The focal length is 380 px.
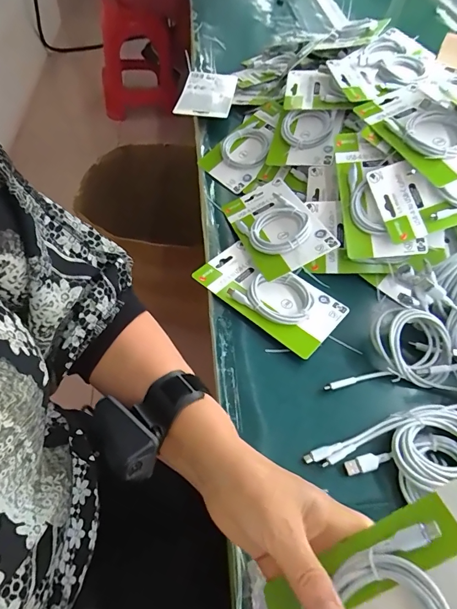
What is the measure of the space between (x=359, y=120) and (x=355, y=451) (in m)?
0.461

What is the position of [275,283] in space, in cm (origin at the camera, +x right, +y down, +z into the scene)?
(6.0, -2.7, 48.7)

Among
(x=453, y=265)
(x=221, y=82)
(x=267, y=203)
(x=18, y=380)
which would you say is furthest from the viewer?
(x=221, y=82)

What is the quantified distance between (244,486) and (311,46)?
75.0 cm

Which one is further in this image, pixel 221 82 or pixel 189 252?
pixel 189 252

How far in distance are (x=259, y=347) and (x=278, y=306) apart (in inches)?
2.35

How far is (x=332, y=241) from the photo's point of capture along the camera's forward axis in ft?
1.519

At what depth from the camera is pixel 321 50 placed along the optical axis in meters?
0.713

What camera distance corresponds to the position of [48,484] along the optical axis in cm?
29.2

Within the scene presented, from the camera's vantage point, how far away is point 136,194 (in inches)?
50.75

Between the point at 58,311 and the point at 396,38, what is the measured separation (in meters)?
0.713

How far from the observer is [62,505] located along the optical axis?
0.316 m

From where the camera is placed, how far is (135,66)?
6.698 ft

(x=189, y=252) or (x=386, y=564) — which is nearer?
(x=386, y=564)

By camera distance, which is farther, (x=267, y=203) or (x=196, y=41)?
(x=196, y=41)

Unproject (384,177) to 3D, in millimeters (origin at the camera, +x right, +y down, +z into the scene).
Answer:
(197, -161, 481)

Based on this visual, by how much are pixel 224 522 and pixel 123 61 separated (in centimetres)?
236.7

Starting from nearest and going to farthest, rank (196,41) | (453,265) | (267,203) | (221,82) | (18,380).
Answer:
(18,380)
(453,265)
(267,203)
(221,82)
(196,41)

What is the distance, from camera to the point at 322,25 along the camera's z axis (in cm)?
103.8

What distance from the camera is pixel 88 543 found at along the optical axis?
15.22 inches

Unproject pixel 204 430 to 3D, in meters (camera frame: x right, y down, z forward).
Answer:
(-0.018, 0.093, 0.281)

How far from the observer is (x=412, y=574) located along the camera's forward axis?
0.214 metres

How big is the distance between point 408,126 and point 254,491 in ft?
1.544
